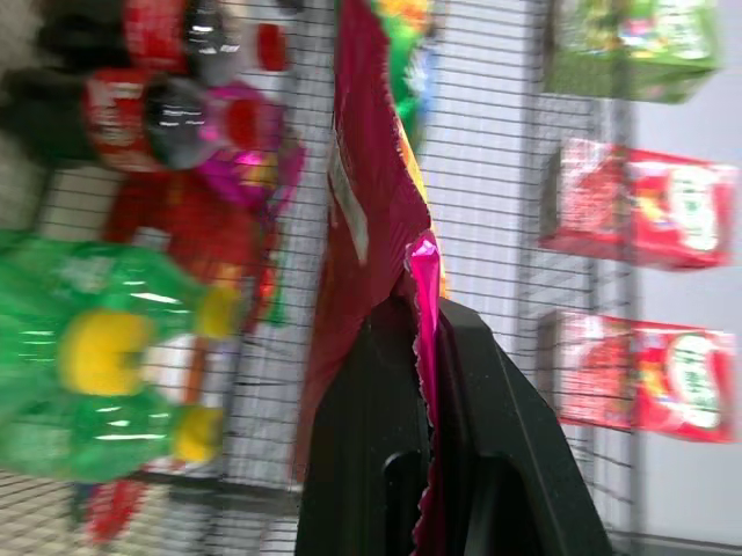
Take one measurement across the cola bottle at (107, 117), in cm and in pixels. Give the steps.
True size: about 5.5 cm
Edge pixels: (107, 68), (107, 165)
Apparent size = 165 - 68 = 97 px
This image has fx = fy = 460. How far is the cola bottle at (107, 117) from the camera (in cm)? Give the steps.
Distance = focal length * true size / apparent size = 460 * 5.5 / 97 = 26.1 cm
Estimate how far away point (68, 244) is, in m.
0.239
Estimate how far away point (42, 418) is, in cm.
20.9
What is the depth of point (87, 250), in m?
0.237
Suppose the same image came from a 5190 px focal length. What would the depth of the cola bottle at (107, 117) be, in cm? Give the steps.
Distance = focal length * true size / apparent size = 5190 * 5.5 / 97 = 294.3 cm
